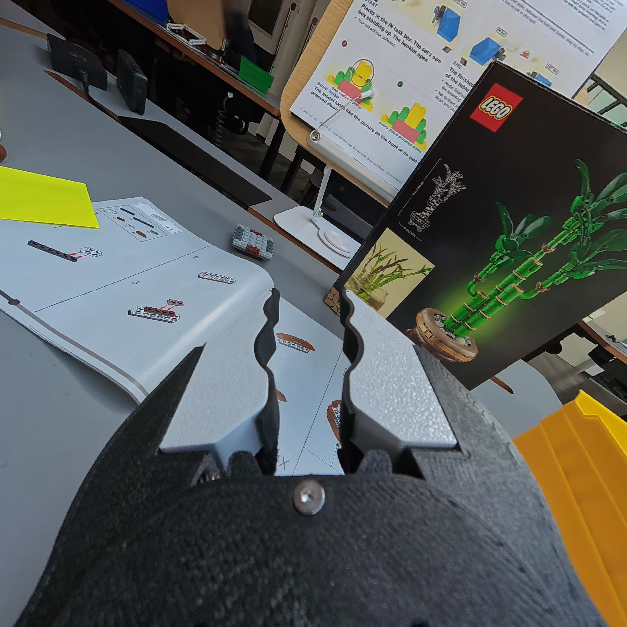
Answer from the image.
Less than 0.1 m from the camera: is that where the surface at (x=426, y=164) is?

no

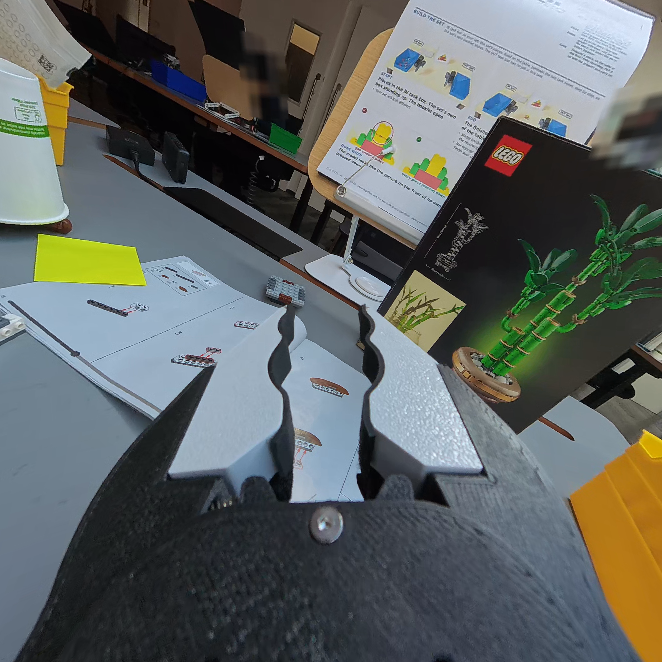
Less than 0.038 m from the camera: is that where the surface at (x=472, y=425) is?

no

